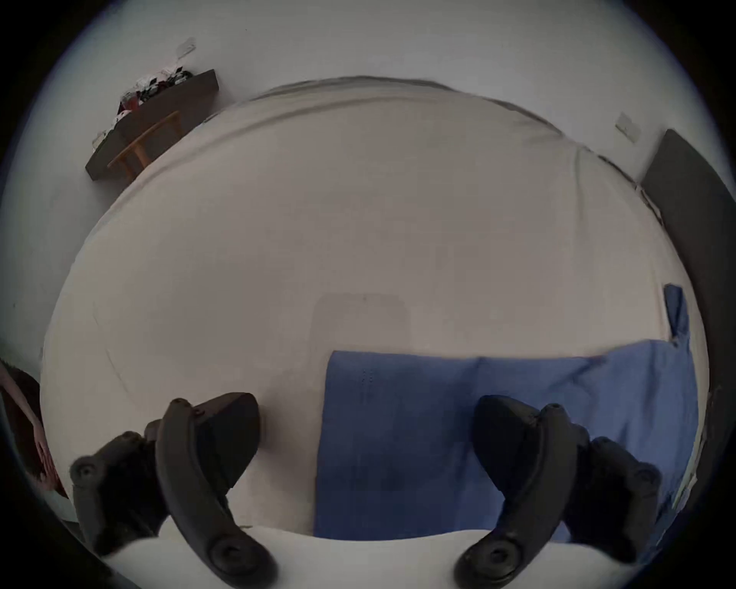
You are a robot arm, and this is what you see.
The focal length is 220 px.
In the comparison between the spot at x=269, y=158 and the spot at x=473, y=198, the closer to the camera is the spot at x=473, y=198.
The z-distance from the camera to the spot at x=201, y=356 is 0.10 m.
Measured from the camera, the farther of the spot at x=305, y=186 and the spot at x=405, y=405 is the spot at x=305, y=186.
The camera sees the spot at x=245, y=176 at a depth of 0.19 m.
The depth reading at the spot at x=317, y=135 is 0.23 m.
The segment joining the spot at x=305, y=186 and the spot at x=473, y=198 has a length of 0.15 m.
